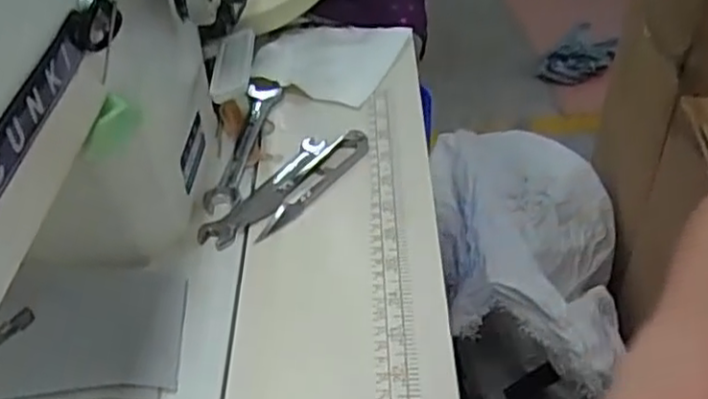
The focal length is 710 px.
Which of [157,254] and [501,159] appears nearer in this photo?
[157,254]

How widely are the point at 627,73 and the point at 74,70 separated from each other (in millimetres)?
1163

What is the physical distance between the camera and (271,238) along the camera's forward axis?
1.490ft

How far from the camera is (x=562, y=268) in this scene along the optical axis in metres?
1.016

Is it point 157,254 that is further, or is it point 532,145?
point 532,145

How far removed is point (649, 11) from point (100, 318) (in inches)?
36.96

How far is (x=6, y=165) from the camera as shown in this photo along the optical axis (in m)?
0.242

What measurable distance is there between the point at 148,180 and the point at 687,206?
0.903 meters

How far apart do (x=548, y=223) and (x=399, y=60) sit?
60.2cm

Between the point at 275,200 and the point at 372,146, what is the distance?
3.38 inches

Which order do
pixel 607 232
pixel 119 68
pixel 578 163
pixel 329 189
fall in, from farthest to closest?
pixel 578 163, pixel 607 232, pixel 119 68, pixel 329 189

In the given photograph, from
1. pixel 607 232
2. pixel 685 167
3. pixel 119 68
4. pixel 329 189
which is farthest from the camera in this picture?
pixel 607 232

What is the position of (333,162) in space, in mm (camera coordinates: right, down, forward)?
(-14, -26, 491)

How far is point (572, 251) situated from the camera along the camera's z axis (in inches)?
41.61

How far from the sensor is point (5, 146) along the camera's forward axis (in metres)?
0.241

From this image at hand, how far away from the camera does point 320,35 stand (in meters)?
0.601

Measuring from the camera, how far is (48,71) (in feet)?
0.891

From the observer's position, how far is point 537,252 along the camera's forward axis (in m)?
1.018

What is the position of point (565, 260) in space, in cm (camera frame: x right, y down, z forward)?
(30.7, 8.8, 103.1)

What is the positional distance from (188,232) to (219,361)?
0.097m

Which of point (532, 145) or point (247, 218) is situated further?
point (532, 145)

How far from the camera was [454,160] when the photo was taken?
3.817ft

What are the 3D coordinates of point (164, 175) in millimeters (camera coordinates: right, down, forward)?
(-113, -15, 424)
